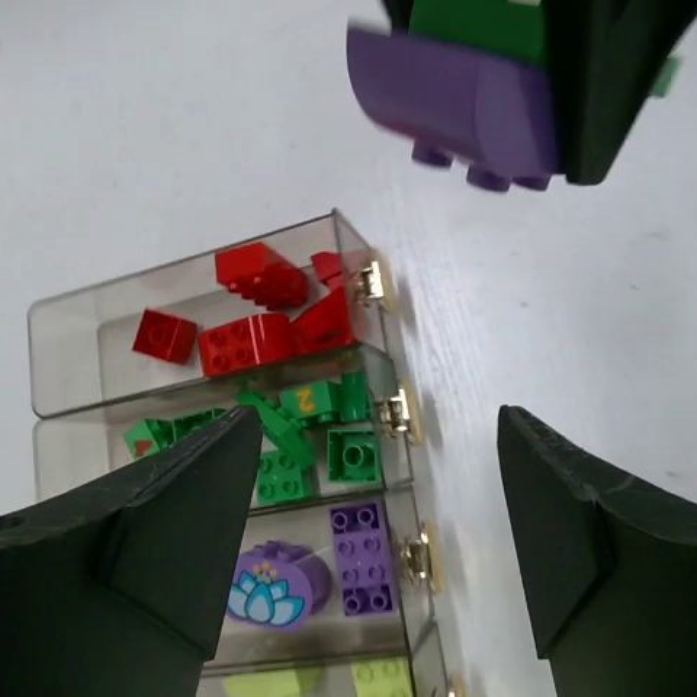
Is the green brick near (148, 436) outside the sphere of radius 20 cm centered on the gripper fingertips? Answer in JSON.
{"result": true}
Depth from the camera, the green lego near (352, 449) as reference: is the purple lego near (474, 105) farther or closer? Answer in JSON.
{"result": "closer"}
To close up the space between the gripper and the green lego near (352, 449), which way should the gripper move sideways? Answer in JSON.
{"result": "left"}
